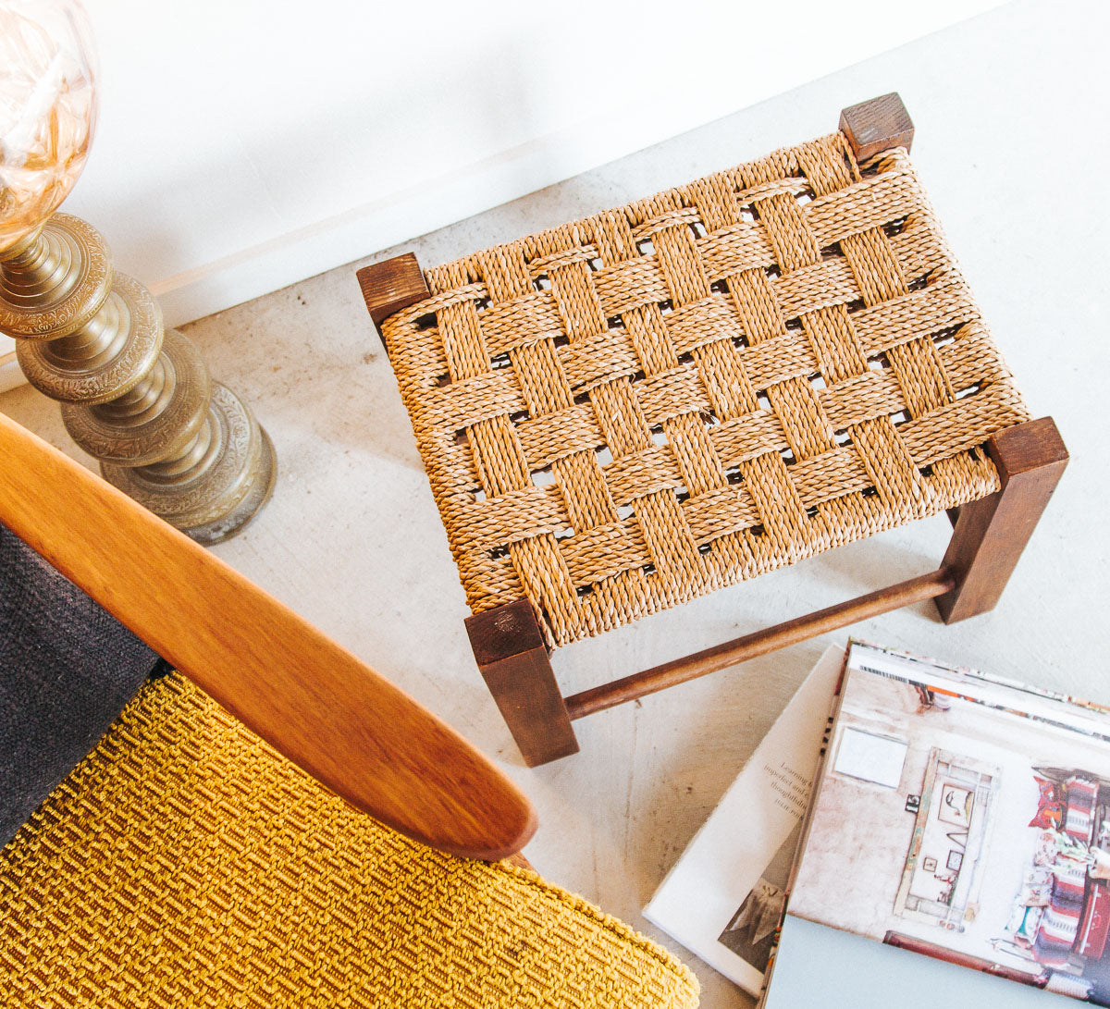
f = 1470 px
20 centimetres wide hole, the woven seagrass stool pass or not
No.
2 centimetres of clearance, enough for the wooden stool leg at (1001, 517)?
No.
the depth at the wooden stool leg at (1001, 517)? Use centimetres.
96.3
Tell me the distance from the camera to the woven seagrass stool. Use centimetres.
94.7
